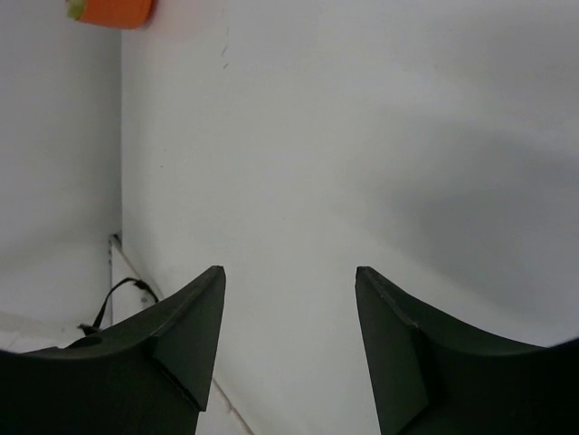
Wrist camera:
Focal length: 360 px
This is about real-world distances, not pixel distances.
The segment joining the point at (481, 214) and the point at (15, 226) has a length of 0.875 metres.
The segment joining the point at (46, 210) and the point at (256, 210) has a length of 0.606 metres.
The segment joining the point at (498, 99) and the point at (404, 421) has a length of 0.204 metres.
